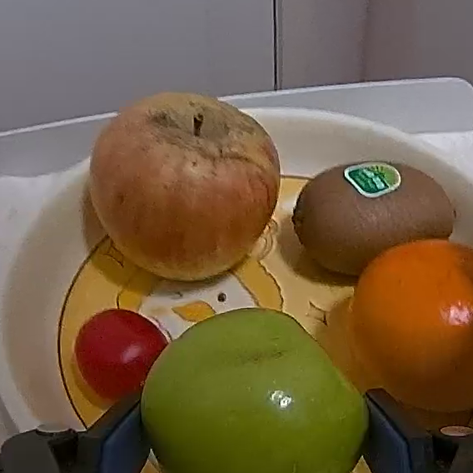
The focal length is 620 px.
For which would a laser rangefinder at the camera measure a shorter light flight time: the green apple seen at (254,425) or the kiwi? The green apple
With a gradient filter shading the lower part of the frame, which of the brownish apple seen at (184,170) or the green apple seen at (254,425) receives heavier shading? The green apple
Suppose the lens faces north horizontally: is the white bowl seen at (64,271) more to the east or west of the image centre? West
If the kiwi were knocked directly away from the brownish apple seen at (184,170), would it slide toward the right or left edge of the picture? Right
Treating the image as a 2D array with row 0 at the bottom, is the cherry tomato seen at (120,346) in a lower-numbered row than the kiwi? Yes
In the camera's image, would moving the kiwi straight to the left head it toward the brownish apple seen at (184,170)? Yes
